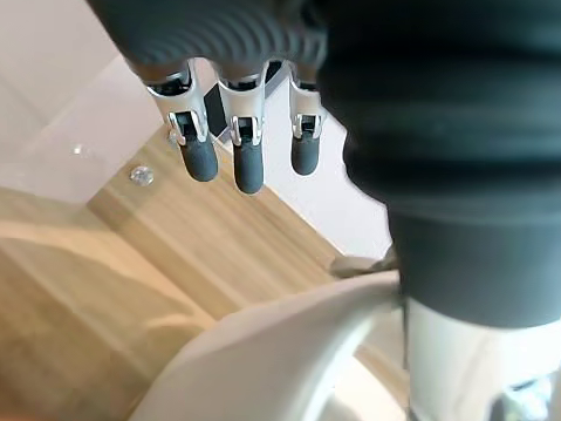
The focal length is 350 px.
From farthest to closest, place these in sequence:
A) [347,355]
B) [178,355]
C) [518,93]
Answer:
[178,355] → [347,355] → [518,93]

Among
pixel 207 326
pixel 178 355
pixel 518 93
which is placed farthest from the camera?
pixel 207 326

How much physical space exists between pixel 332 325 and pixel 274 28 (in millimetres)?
59

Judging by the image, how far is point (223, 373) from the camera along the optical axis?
78 mm

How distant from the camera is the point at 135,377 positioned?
0.235 feet

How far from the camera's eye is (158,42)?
0.08m

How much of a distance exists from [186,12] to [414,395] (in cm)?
8.1

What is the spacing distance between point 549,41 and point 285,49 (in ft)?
0.15

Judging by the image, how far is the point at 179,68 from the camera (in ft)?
0.32

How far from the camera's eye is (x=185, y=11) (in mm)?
68

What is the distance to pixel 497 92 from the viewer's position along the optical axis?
4.3 centimetres

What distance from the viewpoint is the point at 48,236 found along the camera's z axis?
0.278ft

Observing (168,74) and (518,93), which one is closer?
(518,93)

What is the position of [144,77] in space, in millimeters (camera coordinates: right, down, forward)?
(-38, -37, 99)

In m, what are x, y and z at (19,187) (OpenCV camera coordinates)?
(-0.123, -0.011, 0.164)

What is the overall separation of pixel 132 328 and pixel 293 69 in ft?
0.27

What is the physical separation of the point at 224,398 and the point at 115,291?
0.04 meters

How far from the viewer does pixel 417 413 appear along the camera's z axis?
61 mm

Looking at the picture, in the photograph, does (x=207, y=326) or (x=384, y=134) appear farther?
(x=207, y=326)

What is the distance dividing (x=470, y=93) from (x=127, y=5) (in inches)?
2.45

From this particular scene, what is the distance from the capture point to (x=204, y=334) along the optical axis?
0.10 m

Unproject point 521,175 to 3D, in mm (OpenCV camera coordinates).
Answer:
(30, -4, 45)

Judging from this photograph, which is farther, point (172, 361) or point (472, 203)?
point (172, 361)
